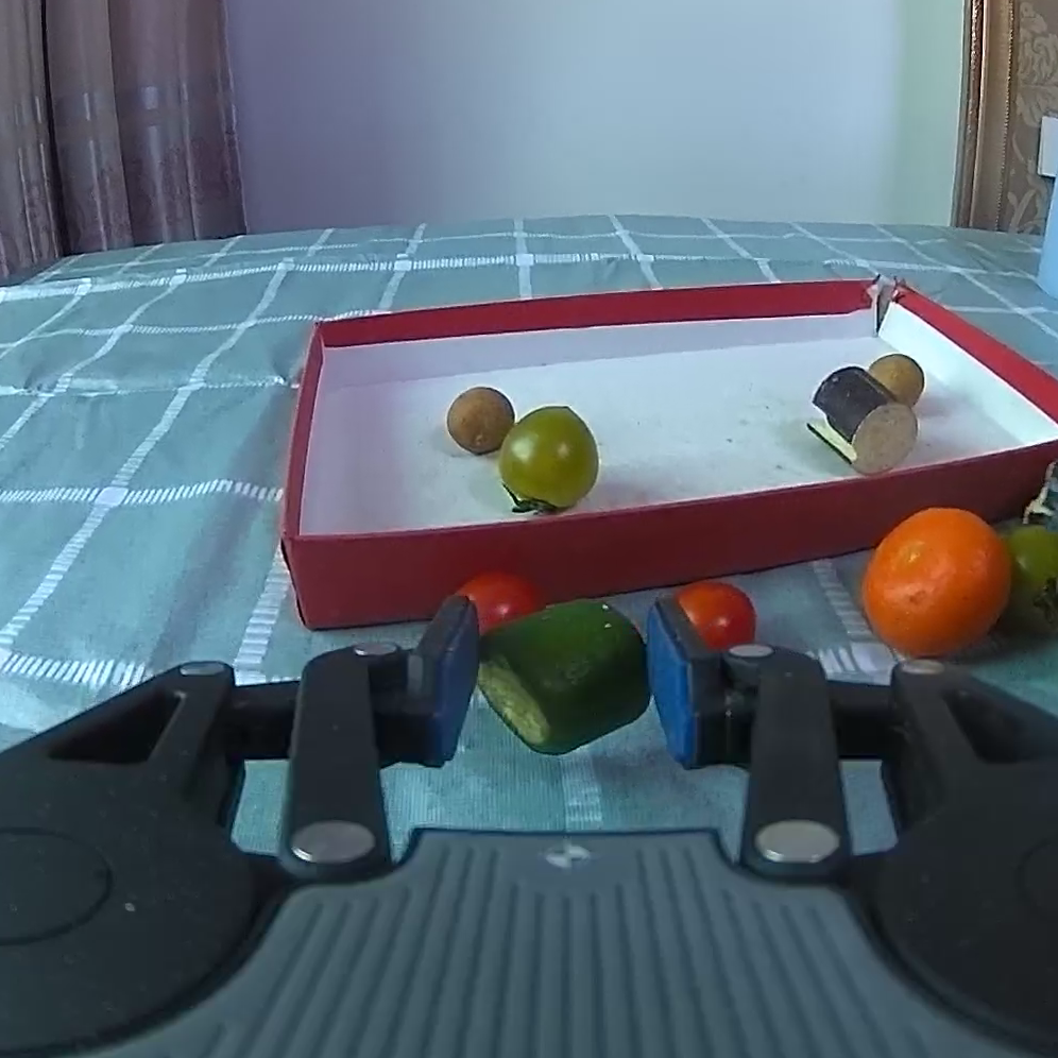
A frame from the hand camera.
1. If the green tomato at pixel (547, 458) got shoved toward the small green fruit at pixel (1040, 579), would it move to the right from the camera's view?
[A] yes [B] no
A
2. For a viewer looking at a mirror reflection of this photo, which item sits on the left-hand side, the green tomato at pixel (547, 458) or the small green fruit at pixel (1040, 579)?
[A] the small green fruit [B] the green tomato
A
